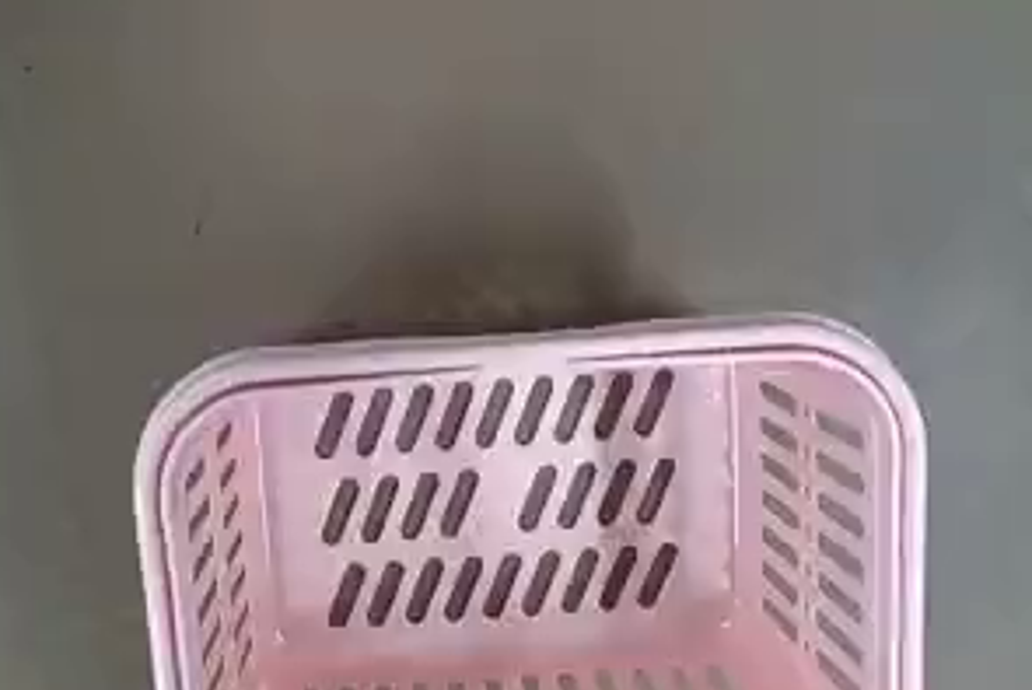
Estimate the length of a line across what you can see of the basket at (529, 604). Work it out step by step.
Real size ≈ 27.0 cm
Edge pixels: (152, 628), (920, 578)
Size in the image = √((920 − 152)² + (628 − 578)²) = 770 px
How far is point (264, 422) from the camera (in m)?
0.61
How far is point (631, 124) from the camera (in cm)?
58.5
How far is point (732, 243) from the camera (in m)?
0.60
